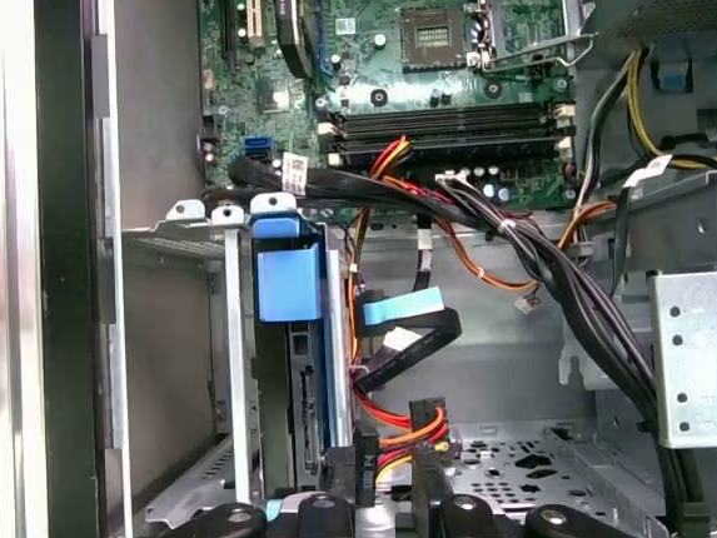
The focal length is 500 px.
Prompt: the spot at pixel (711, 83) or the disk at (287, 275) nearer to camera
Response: the disk at (287, 275)

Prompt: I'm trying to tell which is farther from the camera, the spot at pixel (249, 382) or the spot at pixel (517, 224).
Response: the spot at pixel (517, 224)

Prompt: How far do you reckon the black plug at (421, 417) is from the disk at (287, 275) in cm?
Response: approx. 7.8 cm

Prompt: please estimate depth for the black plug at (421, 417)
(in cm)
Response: approx. 19.9 cm

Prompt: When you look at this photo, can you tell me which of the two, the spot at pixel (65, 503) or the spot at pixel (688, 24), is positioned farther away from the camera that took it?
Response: the spot at pixel (688, 24)

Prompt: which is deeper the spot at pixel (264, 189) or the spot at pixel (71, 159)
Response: the spot at pixel (264, 189)

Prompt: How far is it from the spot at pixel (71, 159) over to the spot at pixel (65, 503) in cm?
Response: approx. 12.1 cm

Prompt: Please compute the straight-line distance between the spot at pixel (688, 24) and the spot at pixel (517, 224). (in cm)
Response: approx. 15.7 cm

